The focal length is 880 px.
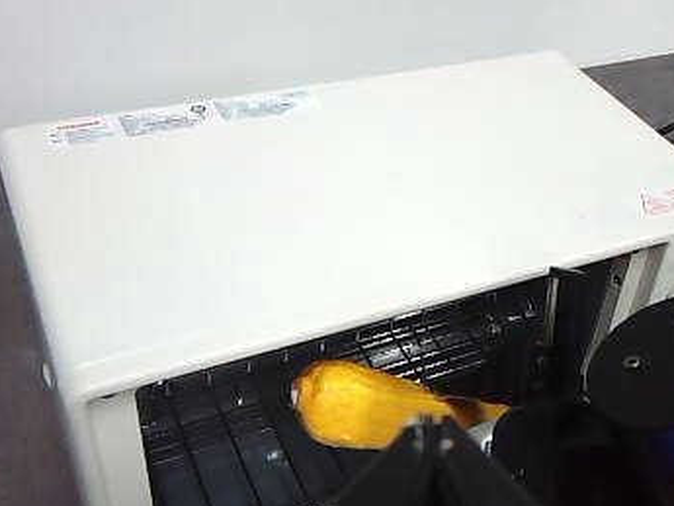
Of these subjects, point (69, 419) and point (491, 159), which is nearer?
point (69, 419)

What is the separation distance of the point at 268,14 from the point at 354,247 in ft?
1.532

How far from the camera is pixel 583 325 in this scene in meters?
0.505

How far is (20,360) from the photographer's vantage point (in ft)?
2.100

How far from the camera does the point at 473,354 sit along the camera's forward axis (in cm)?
58.6

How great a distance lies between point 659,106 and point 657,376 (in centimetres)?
75.8

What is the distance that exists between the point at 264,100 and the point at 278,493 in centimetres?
22.5

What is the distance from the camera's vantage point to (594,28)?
0.975 m

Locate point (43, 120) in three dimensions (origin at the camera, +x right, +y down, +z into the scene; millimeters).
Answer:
(-258, -118, 827)

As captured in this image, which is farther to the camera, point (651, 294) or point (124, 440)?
point (651, 294)

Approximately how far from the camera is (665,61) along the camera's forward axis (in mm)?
1026

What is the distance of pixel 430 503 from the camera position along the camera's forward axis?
108mm

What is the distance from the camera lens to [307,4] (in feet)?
2.742

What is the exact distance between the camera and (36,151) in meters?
0.479

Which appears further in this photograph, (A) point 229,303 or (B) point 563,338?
(B) point 563,338

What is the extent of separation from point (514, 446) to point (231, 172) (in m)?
0.238

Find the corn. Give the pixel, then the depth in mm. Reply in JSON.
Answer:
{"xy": [354, 403], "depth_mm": 446}

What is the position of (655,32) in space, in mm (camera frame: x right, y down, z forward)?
(371, -259, 1009)
